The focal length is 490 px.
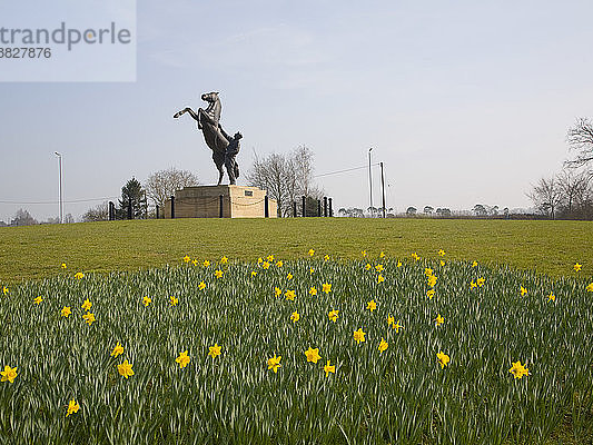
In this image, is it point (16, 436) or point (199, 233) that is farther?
point (199, 233)

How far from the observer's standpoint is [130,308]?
201 inches

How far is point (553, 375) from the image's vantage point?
10.1ft

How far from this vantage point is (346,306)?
4.94 metres

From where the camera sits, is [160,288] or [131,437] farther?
[160,288]

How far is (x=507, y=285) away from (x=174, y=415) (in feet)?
16.7

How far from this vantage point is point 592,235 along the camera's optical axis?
1565cm

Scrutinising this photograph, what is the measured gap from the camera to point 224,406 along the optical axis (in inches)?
101

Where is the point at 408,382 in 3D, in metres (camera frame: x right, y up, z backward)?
(0.66, -0.93, -2.84)

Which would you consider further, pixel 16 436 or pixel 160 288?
pixel 160 288

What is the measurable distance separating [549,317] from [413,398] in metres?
2.64

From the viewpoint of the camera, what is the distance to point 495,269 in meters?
8.32

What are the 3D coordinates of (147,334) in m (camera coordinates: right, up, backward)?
(-1.25, -0.94, -4.09)

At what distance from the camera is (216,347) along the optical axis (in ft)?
10.5

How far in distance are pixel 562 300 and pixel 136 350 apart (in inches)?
175

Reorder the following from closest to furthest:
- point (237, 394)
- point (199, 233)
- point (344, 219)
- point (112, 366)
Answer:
point (237, 394), point (112, 366), point (199, 233), point (344, 219)

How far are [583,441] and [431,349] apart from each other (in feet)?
3.55

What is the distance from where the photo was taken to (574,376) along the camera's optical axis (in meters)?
3.16

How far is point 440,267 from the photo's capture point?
7959mm

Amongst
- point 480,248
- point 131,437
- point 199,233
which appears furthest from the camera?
point 199,233

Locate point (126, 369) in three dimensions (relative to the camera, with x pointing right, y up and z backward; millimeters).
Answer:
(-950, -823, -2727)

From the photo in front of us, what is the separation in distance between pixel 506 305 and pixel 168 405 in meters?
3.91

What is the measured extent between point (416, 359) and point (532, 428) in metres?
0.85
